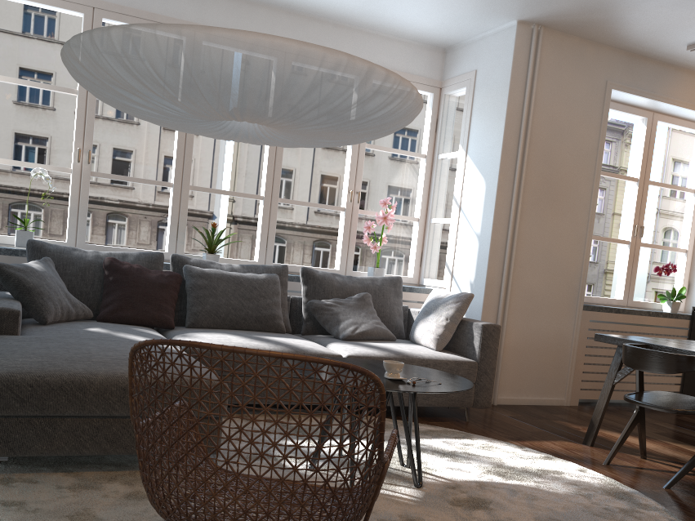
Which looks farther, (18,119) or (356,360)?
(18,119)

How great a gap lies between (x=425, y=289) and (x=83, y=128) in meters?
2.80

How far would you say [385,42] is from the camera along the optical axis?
5958mm

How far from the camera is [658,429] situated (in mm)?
5060

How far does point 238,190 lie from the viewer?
55662 mm

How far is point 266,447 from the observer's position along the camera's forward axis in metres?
3.45

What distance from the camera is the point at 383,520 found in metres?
2.60

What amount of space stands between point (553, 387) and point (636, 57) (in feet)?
8.72

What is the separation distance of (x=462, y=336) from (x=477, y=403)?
1.51 ft

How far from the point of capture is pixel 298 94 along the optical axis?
101 inches

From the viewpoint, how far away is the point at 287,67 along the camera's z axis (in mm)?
2448

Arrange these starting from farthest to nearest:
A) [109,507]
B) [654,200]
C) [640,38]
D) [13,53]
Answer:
1. [13,53]
2. [654,200]
3. [640,38]
4. [109,507]

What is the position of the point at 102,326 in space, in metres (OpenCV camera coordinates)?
(-1.38, 0.37, 4.05)

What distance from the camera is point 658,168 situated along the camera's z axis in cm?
2220

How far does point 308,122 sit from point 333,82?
1.01ft

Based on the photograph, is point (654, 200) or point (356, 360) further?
point (654, 200)

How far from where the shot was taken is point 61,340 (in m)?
3.34

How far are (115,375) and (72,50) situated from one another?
3.96ft

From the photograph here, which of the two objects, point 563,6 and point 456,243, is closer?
point 563,6

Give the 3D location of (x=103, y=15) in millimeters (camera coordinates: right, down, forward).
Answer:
(-1658, -1653, 5054)

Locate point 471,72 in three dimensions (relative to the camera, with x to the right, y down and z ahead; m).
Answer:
(0.97, -1.46, 5.78)

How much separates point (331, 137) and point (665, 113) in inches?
170

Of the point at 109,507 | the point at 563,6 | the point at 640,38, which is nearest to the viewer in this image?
the point at 109,507
